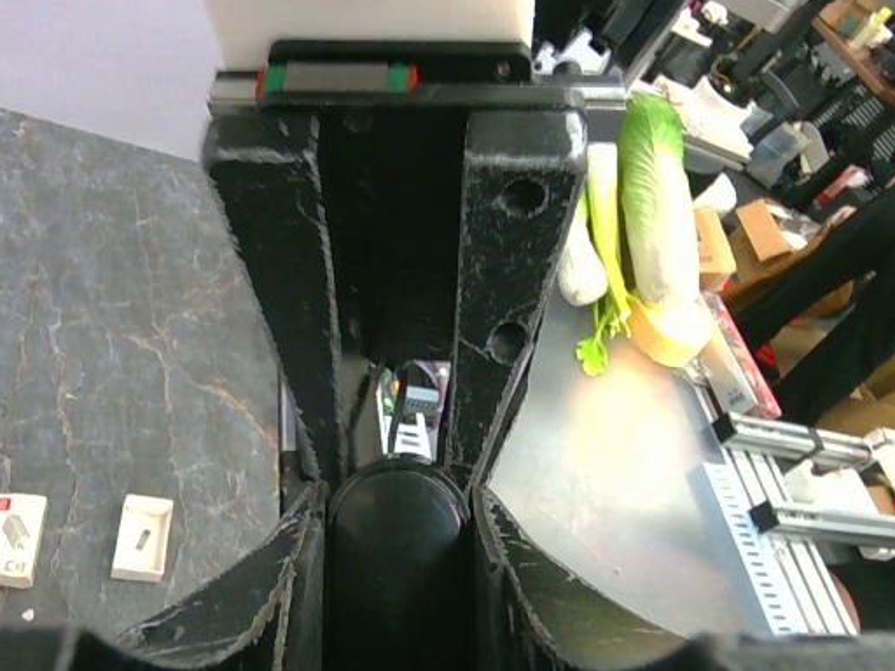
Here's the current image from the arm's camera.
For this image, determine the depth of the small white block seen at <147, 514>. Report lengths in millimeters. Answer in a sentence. The small white block seen at <147, 514> sits 453 mm from the camera.
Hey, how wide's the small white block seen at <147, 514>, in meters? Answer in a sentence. Width-wise, the small white block seen at <147, 514> comes in at 0.030 m.
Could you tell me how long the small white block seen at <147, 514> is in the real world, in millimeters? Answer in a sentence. At its longest, the small white block seen at <147, 514> measures roughly 54 mm.
